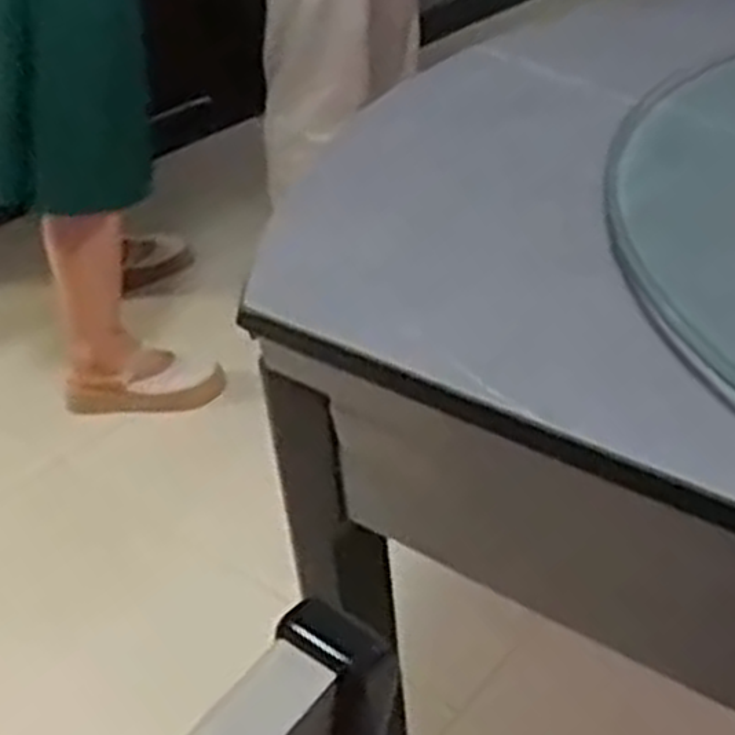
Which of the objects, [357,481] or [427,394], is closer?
[427,394]

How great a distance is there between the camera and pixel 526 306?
0.661 m

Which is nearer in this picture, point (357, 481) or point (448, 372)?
point (448, 372)

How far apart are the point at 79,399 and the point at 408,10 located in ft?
2.727

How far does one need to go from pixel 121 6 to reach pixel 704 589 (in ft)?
4.351

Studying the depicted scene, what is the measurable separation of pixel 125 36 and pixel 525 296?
1.148m

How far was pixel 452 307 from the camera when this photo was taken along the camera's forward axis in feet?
2.234

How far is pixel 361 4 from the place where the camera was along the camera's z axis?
1.522 metres

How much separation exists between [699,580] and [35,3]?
129.8 cm

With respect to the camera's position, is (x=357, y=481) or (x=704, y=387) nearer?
(x=704, y=387)

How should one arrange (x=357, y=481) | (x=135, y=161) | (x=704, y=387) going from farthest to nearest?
(x=135, y=161) → (x=357, y=481) → (x=704, y=387)

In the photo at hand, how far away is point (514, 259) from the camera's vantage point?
712 millimetres

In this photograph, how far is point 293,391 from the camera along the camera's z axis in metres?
0.779

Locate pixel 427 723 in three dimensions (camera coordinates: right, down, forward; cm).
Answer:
(6.9, 37.9, 117.4)

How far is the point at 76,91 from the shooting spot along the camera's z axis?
161.9 cm

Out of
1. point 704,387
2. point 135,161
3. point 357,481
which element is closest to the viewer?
point 704,387

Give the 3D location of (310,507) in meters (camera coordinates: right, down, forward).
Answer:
(-0.041, 0.108, 0.859)

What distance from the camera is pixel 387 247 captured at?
0.720 meters

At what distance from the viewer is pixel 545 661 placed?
3.663 feet

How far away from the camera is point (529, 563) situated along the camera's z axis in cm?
69.3

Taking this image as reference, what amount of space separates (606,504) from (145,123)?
1304mm

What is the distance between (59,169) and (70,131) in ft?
0.196

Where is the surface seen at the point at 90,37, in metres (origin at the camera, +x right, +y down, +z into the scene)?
(-0.399, -0.485, 1.591)
